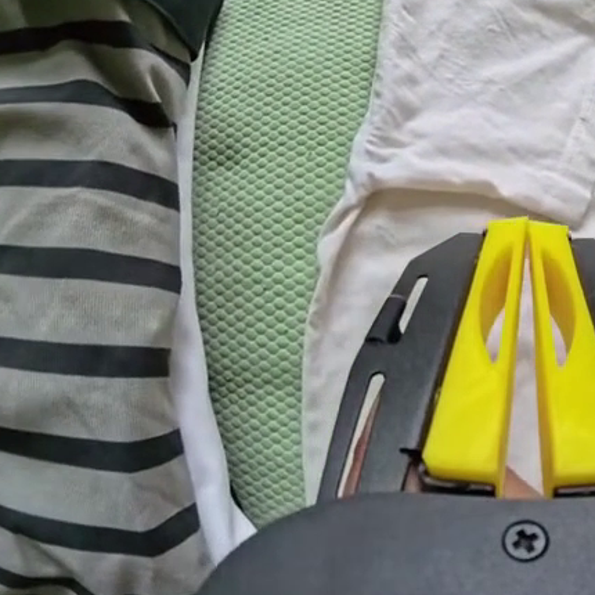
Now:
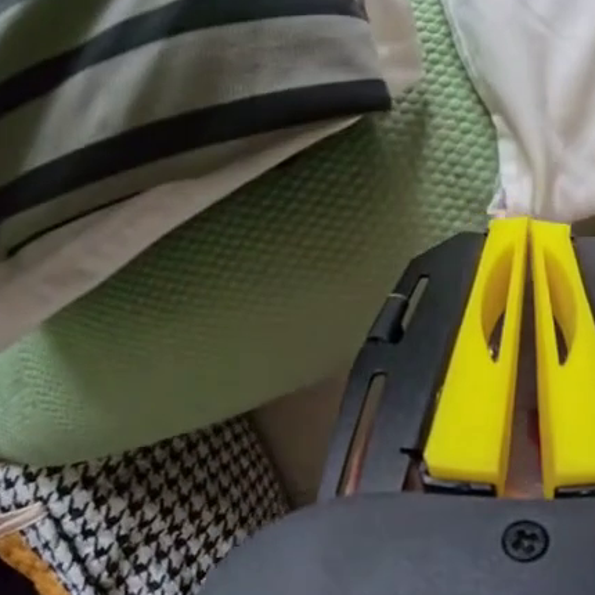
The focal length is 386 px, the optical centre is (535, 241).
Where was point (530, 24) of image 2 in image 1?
hidden
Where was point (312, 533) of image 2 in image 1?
on the gripper
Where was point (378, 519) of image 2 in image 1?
on the gripper
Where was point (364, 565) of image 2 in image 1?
on the gripper
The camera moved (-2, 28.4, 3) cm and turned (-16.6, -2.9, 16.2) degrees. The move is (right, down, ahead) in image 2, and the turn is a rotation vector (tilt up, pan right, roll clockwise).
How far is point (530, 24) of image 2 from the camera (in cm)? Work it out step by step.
Same point in image 1: hidden, so can't triangulate
Depth by eye ≈ 21.0 cm
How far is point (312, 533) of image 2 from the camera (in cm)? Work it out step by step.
Same point in image 1: it moves with the camera, so can't triangulate
Depth by eye ≈ 4.3 cm
